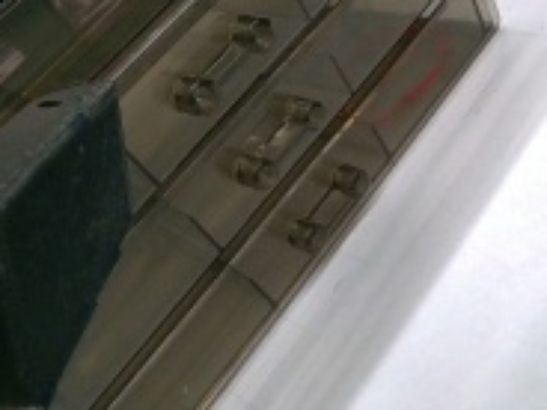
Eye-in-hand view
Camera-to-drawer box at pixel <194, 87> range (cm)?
17.8 cm
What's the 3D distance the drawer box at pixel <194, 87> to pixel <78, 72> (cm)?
11.8 cm
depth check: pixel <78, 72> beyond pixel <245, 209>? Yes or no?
Yes
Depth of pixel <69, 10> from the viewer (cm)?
27.1 cm
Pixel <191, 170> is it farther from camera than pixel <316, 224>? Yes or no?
No
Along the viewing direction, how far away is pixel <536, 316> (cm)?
18.0 cm
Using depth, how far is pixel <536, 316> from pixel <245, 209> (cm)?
9.3 cm
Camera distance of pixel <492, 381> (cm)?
17.6 cm
